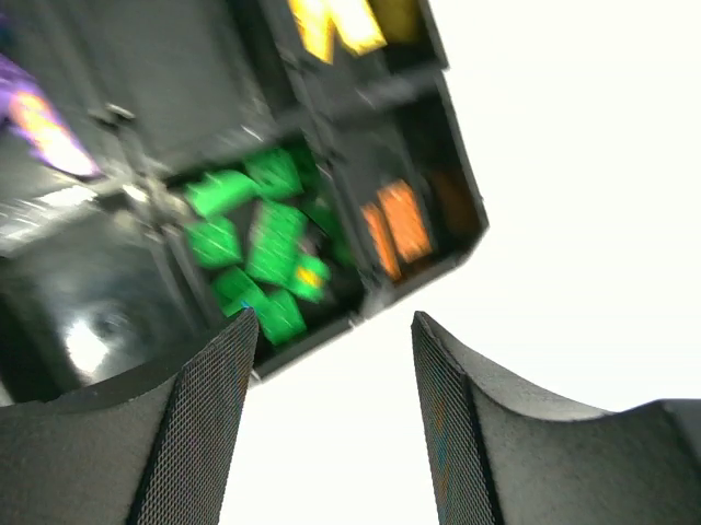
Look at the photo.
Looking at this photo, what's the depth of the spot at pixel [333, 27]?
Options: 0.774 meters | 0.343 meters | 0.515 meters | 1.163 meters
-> 0.343 meters
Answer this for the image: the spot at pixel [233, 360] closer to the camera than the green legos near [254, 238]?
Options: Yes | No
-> Yes
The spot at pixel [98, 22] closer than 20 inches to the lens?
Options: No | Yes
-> Yes
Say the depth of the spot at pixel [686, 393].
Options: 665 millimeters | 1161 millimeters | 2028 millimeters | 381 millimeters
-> 665 millimeters
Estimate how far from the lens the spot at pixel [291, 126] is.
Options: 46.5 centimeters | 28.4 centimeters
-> 28.4 centimeters
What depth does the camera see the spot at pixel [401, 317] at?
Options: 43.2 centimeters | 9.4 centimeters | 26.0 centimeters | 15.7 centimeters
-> 43.2 centimeters
